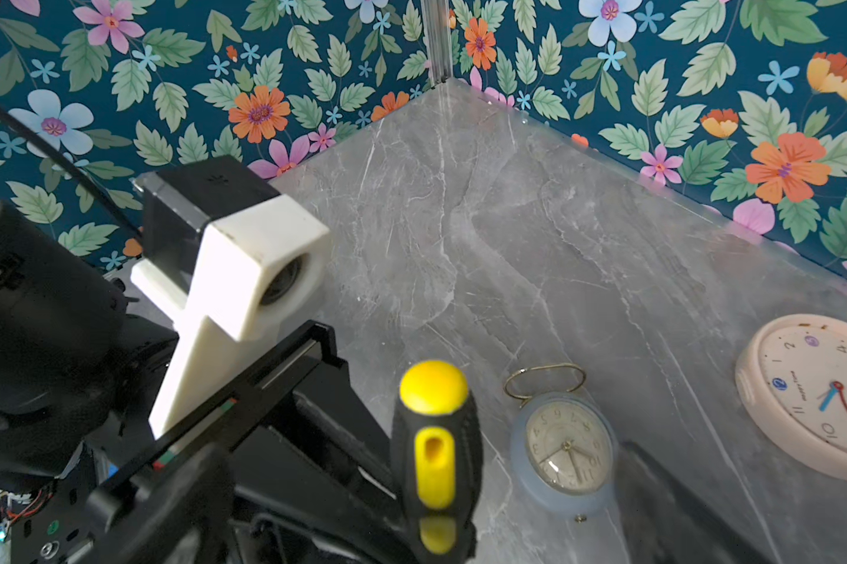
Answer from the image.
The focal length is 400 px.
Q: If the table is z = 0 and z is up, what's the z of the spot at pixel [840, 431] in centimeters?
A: 2.9
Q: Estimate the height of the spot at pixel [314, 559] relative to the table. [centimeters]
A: 26.2
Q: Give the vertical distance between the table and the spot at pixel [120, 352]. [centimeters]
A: 26.3
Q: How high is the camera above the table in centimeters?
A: 40.3
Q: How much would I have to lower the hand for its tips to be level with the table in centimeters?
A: 30.1
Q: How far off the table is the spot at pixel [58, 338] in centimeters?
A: 29.0
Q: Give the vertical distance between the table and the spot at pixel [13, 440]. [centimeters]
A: 27.3
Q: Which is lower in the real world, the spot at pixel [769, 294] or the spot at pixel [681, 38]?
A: spot at pixel [769, 294]
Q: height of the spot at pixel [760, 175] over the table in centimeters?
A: 5.3
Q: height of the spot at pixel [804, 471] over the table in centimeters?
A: 0.0
